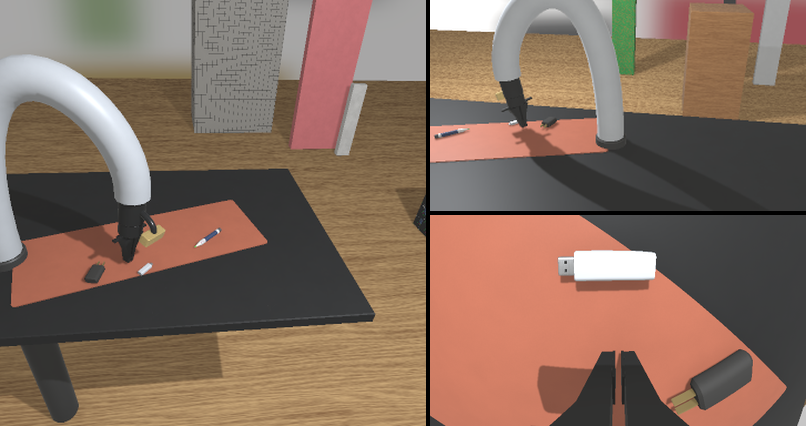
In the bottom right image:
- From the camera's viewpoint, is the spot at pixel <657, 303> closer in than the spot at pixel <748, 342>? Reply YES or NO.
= YES
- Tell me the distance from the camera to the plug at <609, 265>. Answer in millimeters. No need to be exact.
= 77
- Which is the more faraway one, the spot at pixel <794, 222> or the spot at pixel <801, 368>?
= spot at pixel <801, 368>
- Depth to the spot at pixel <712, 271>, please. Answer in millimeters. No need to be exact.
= 98
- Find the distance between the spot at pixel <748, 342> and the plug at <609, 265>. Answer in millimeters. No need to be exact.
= 121
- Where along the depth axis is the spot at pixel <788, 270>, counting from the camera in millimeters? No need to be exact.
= 107
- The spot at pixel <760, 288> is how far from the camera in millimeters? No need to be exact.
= 109
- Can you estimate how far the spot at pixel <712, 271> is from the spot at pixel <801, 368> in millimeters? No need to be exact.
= 233
